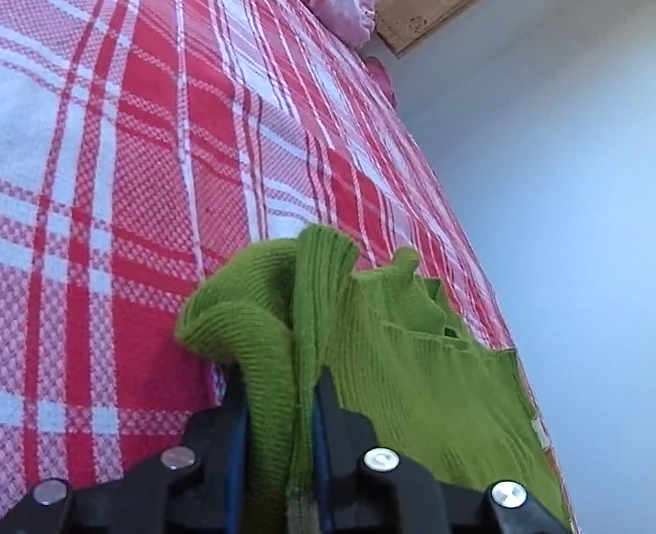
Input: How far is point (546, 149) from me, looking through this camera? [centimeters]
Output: Close to 166.8 cm.
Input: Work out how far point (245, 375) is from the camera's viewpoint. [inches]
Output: That's 3.9 in.
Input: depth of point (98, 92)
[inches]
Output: Point (98, 92) sits about 5.2 in away.
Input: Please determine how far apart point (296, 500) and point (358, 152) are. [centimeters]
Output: The distance is about 38.1 cm.
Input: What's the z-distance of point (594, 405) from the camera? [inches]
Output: About 49.7 in from the camera.
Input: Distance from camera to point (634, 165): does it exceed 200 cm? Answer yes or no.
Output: no
